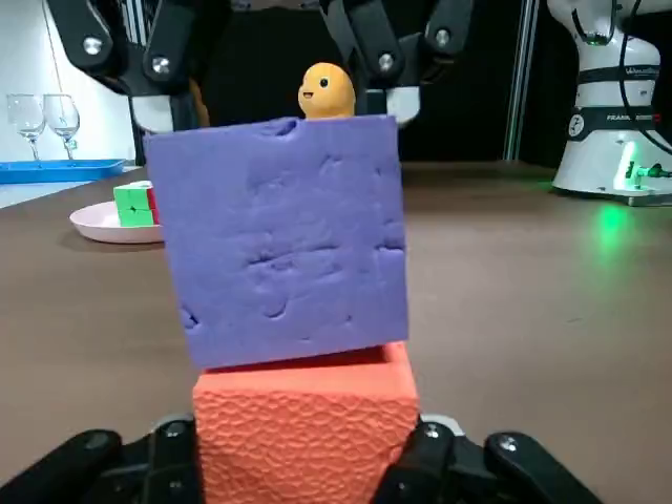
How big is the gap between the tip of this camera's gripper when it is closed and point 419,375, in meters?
0.079

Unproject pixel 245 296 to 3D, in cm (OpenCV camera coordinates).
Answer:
(-2.1, 0.9, 9.4)

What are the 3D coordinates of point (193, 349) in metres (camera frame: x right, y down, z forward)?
(-0.035, 0.022, 0.097)

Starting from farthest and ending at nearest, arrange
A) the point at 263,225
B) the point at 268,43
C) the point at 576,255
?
the point at 268,43 > the point at 576,255 > the point at 263,225

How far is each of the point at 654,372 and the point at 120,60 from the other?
0.929ft

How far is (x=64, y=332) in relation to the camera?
0.845ft

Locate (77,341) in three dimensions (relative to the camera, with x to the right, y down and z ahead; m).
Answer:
(-0.159, 0.051, 0.246)

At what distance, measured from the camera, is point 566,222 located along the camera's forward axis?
539 mm

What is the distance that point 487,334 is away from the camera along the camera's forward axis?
0.839ft

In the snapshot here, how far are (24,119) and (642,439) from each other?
4.417ft

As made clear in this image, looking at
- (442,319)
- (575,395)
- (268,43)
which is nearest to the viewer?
(575,395)

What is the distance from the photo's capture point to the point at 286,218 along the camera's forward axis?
3.58 inches

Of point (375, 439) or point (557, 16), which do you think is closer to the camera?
point (375, 439)

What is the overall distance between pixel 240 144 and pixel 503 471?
0.305 ft

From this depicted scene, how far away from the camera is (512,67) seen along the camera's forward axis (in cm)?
126.8

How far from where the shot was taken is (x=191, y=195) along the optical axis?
0.088m

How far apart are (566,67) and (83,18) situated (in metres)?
1.281

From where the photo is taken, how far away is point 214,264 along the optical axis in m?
0.092

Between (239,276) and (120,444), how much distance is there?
0.175ft

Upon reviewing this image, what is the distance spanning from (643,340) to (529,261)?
146mm

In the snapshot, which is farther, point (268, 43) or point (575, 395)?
point (268, 43)

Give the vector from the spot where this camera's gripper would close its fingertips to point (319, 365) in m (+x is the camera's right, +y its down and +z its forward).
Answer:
(0.004, -0.022, -0.049)

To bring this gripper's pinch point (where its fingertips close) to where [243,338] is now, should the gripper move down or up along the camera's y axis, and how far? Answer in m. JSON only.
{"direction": "up", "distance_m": 0.031}

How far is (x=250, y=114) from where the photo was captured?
4.116 feet

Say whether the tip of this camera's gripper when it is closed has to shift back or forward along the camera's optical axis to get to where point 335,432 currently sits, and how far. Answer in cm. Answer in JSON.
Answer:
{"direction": "back", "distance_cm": 5.7}

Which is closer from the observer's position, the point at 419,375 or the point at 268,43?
the point at 419,375

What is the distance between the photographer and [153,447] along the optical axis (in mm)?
99
